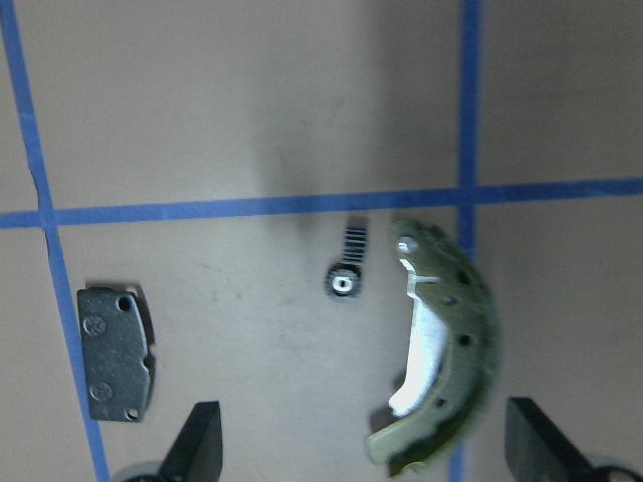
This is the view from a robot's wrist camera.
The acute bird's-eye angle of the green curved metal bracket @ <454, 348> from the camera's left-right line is 86 degrees.
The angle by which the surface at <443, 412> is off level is 9 degrees.
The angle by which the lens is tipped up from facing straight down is 15 degrees.
